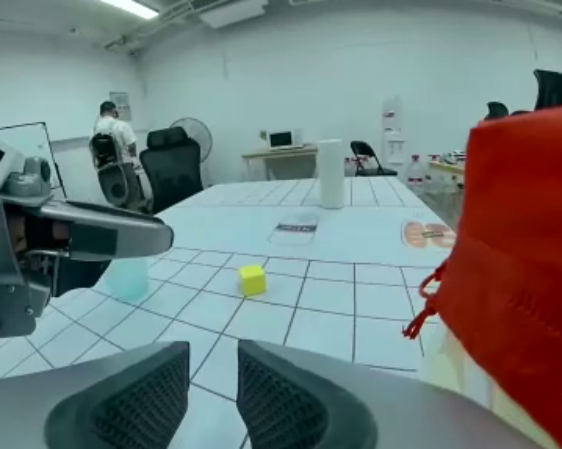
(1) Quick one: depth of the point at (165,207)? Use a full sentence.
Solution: Along the camera's viewing axis, the point at (165,207) is 70.6 in out.
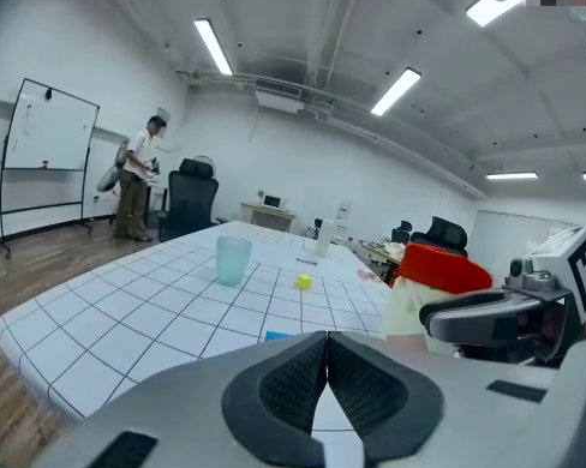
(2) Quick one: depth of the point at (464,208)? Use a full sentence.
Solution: Along the camera's viewing axis, the point at (464,208) is 152.0 in out.
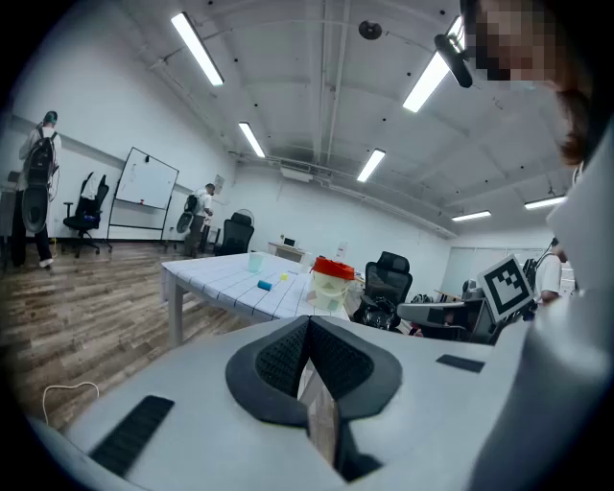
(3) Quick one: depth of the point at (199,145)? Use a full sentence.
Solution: Along the camera's viewing axis, the point at (199,145) is 108.1 in out.
